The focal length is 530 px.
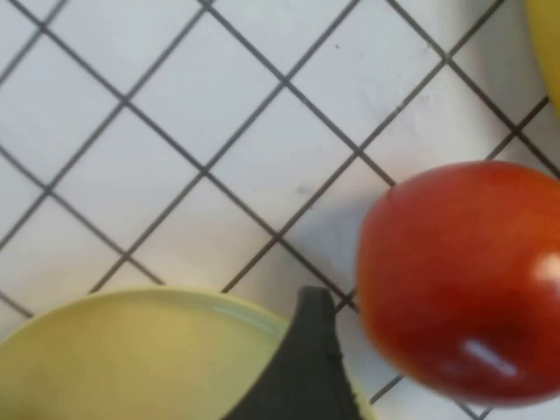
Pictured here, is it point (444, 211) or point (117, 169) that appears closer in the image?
point (444, 211)

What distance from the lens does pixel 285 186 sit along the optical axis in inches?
8.33

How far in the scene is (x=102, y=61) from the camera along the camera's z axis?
20.6cm

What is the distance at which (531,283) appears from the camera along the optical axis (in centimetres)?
13.5

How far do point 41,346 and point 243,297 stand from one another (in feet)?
0.280

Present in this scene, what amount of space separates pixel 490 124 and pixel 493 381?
10.4 cm

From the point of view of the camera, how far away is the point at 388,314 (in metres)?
0.148

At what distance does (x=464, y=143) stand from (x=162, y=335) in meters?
0.144

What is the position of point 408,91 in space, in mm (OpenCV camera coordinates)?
(50, -48, 201)

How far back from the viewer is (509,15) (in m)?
0.196

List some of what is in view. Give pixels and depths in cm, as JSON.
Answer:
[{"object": "blurred apple", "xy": [465, 279], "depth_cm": 13.8}]

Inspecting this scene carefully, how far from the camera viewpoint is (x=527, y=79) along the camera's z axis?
0.200 m

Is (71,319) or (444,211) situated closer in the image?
(444,211)

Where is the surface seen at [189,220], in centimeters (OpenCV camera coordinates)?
(-3.6, 0.2, 21.6)

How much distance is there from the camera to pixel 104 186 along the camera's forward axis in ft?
0.706

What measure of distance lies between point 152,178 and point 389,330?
0.376 ft

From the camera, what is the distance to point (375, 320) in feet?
0.500
